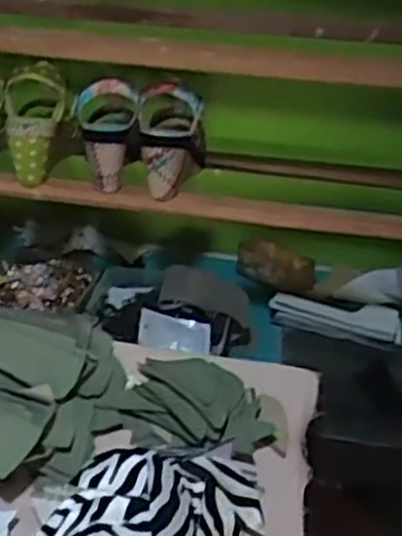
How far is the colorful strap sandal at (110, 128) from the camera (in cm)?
95.9
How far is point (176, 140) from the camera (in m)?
0.95
